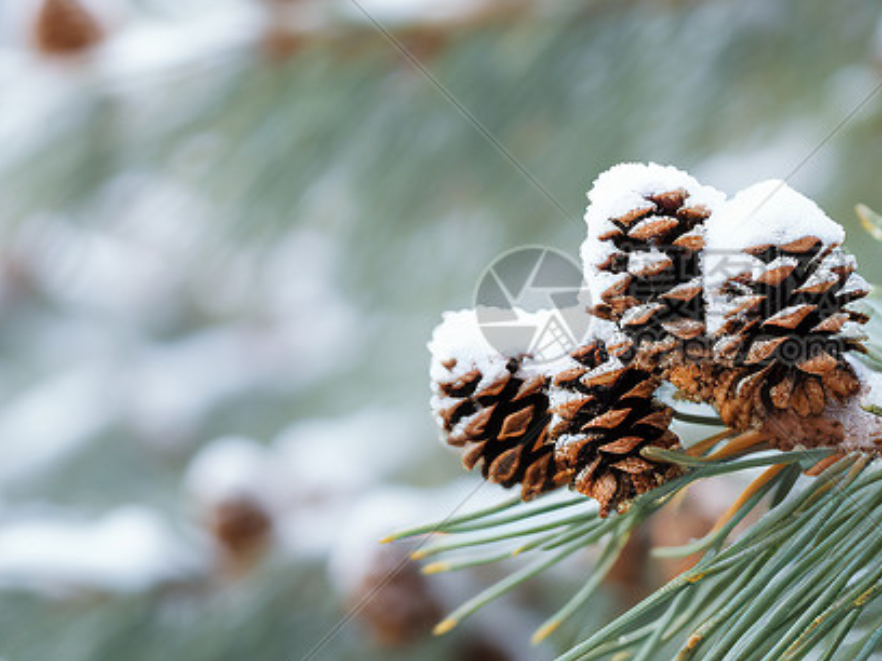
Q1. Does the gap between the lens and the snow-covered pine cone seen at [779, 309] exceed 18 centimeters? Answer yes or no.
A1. Yes.

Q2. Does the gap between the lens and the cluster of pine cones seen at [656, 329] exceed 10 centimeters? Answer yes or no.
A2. Yes.

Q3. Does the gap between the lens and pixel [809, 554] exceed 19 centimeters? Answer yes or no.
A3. Yes.

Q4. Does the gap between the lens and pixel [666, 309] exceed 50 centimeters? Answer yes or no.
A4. No.

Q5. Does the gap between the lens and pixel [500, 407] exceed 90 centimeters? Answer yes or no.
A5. No.

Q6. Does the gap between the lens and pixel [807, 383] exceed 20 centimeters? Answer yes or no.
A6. Yes.

